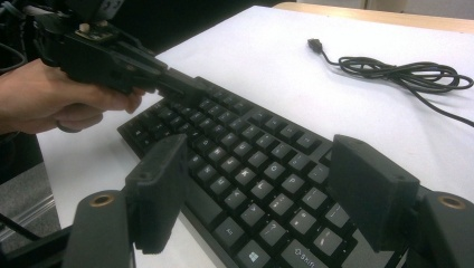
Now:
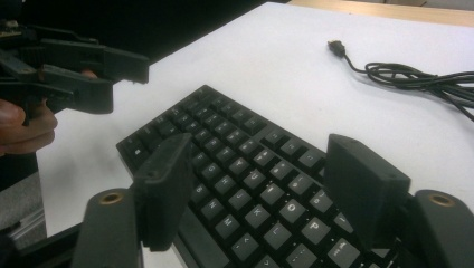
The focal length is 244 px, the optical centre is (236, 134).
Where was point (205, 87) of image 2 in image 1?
[198, 78]
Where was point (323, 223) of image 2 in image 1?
[299, 178]
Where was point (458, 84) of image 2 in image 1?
[412, 72]
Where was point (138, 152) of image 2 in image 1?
[138, 133]
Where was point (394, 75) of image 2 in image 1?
[362, 66]
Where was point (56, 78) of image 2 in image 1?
moved
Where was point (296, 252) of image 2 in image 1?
[277, 200]
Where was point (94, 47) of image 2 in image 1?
moved
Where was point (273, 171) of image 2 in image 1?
[258, 142]
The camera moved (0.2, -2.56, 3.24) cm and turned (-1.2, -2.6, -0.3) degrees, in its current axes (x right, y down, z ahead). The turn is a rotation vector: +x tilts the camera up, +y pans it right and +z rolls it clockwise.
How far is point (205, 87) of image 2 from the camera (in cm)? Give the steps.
Match in image 1: (198, 78)
Lens distortion: small
Corrected for the turn = (198, 78) rotated by (1.2, 2.6, 0.3) degrees = (209, 73)
Shift in y = 73 − 87 = -14 px
Pixels from centre = 73 − 134 = -61 px
Depth = (focal length × move down − pixels from centre × move ahead) ÷ shift = (244 × (-2.56) − (-61) × 3.24) ÷ (-14) = (-624.64 − (-197.64)) ÷ (-14) = -427 ÷ (-14) = 30.5 cm
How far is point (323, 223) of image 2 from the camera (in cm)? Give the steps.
Match in image 1: (299, 178)
Lens distortion: small
Corrected for the turn = (299, 178) rotated by (1.2, 2.6, 0.3) degrees = (310, 174)
Shift in y = 174 − 223 = -49 px
Pixels from centre = 174 − 134 = 40 px
Depth = (focal length × move down − pixels from centre × move ahead) ÷ shift = (244 × (-2.56) − 40 × 3.24) ÷ (-49) = (-624.64 − 129.6) ÷ (-49) = -754.24 ÷ (-49) = 15.4 cm
